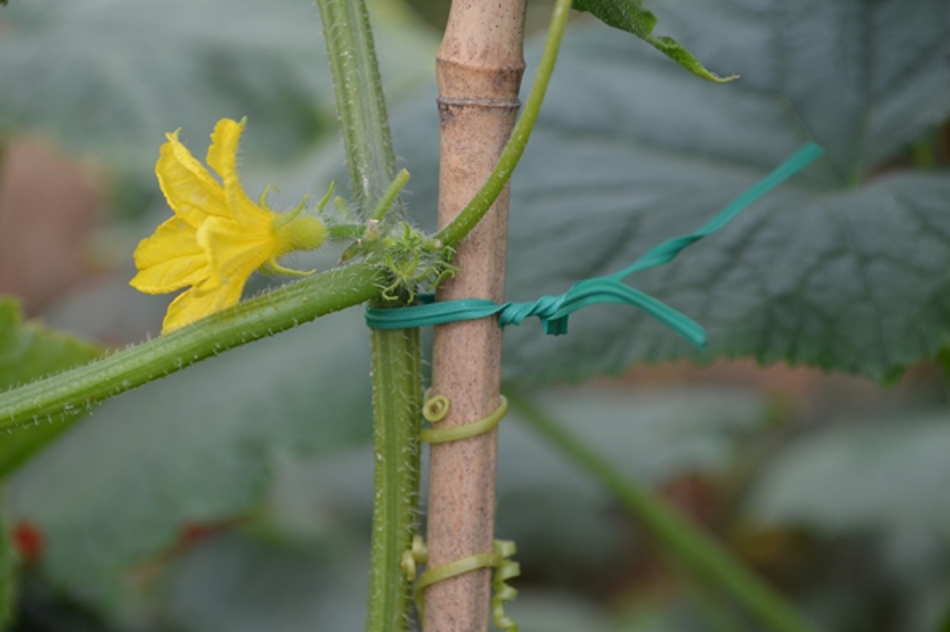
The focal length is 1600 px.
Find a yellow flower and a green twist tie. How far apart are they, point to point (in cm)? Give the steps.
Yellow flower: pixel (214, 231), depth ≈ 26.9 cm
Green twist tie: pixel (593, 287), depth ≈ 29.3 cm
Gap in the image plane ≈ 6.6 cm
Depth gap = 29.3 - 26.9 = 2.4 cm
Total distance = √(gap in the image plane² + depth gap²) = √(6.6² + 2.4²) = 7.0 cm
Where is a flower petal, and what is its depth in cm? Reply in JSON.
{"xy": [230, 171], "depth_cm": 26.7}
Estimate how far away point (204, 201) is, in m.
0.28
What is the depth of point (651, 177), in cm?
43.8
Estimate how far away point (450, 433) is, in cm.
30.1
